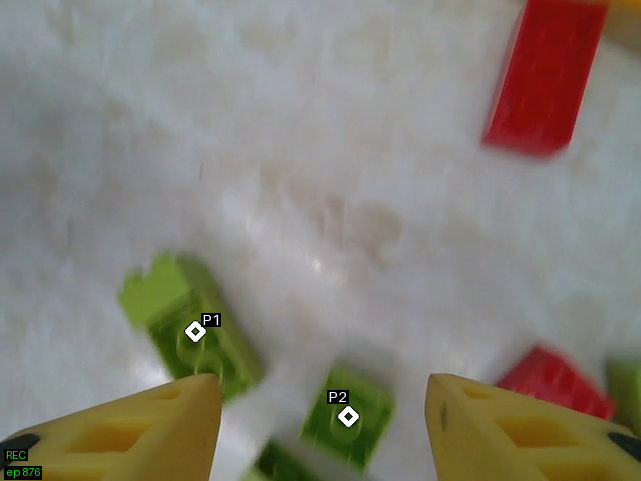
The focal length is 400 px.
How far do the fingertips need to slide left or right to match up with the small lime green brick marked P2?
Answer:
Right: 0.011 metres.
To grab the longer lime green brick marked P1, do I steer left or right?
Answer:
Left.
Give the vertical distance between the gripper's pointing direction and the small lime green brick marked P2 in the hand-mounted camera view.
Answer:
Down: 0.063 metres.
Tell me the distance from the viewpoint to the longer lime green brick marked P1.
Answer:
Approximately 0.176 metres.
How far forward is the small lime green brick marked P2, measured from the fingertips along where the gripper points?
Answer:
Approximately 0.048 metres.
